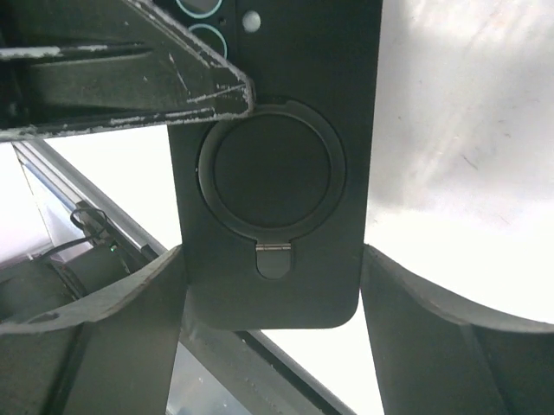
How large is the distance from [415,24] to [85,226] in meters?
0.459

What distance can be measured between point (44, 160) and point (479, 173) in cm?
54.6

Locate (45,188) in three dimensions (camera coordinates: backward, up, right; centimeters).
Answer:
(-54.5, 3.8, -37.9)

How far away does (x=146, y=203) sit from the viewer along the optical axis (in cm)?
33.7

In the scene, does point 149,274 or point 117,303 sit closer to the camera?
point 117,303

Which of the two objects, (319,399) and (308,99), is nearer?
(308,99)

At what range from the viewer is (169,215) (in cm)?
31.7

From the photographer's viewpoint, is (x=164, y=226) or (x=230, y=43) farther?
(x=164, y=226)

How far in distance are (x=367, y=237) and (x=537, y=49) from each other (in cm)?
10.7

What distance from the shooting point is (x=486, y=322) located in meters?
0.071

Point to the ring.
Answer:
(272, 169)

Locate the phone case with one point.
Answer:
[346, 86]

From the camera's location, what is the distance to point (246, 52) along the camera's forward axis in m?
0.115

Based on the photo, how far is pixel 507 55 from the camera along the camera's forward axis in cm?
11.3

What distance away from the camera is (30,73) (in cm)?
10.1

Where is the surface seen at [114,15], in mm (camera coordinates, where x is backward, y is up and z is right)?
(-97, 57, -48)

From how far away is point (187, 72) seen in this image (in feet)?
0.339

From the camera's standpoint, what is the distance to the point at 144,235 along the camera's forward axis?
0.382 meters
